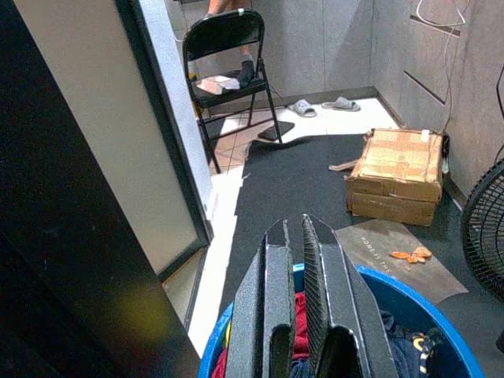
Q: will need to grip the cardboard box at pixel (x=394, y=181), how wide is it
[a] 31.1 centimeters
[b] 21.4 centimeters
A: [a]
